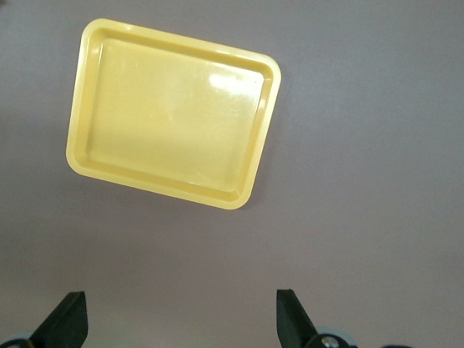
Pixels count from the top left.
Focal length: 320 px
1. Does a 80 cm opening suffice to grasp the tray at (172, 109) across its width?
yep
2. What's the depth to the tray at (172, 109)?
56.4 cm
